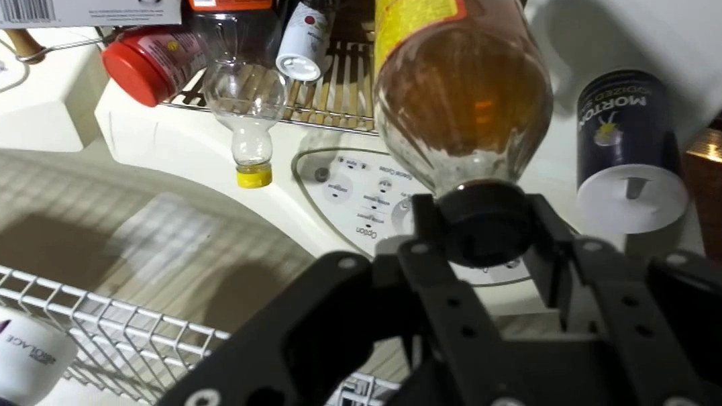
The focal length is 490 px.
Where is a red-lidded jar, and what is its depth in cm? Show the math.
Position in the image: (153, 59)
Edge pixels: (120, 87), (190, 32)
Apparent size = √((190 - 120)² + (87 - 32)²) = 89 px
True size ≈ 8.3 cm
Distance from the camera = focal length × true size / apparent size = 490 × 8.3 / 89 = 45.7 cm
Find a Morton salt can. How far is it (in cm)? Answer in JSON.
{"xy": [633, 196], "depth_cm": 40.7}
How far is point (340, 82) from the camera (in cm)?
48.8
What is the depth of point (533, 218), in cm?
15.4
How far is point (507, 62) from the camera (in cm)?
17.9
